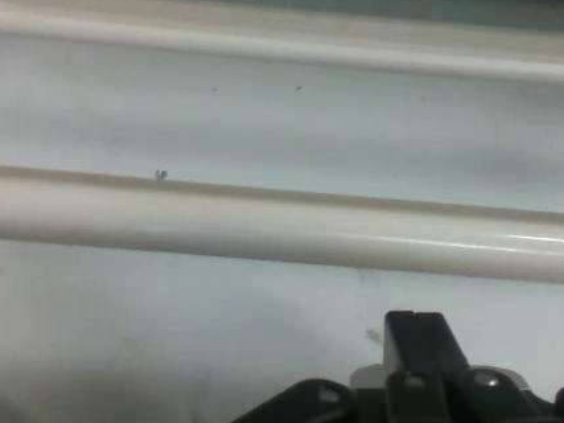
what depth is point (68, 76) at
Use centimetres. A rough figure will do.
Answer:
Around 39 centimetres.
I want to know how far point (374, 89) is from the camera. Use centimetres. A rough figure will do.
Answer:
That's 40 centimetres.
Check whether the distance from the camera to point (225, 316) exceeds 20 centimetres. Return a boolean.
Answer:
true
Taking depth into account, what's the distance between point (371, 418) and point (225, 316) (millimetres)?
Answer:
187 millimetres
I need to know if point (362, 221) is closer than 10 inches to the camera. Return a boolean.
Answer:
true
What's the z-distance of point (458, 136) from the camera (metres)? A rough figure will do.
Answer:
Roughly 0.39 metres.
